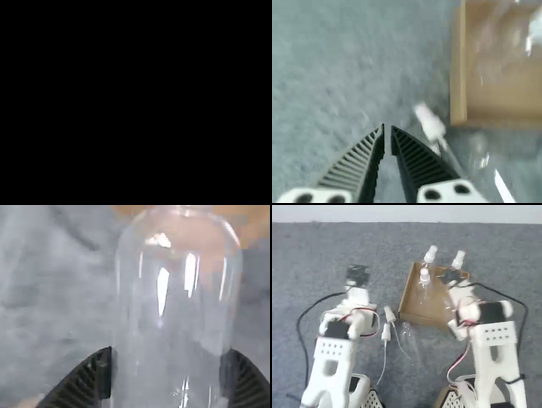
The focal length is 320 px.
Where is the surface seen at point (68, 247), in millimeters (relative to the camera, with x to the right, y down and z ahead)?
(-45, -41, 231)

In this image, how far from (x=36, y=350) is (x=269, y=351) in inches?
6.87

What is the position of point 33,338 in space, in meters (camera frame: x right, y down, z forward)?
(-0.073, 0.023, 0.247)

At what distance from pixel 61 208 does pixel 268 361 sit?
187 mm

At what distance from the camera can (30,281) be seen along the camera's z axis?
0.238 metres

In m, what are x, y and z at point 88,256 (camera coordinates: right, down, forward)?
(-0.032, -0.035, 0.231)

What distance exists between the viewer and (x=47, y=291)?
238 mm

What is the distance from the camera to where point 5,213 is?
227 millimetres

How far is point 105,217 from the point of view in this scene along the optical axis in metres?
0.226

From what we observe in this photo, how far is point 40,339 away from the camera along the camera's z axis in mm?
247

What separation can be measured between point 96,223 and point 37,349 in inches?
3.99

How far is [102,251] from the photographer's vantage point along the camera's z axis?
0.231m

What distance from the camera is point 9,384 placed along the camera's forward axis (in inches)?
10.23

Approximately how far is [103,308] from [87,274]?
26 millimetres

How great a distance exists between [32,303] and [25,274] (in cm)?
2.1

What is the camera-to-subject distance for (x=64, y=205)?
0.735 feet

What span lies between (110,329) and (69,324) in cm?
2.9

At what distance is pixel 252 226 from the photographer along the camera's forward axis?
21.9 centimetres
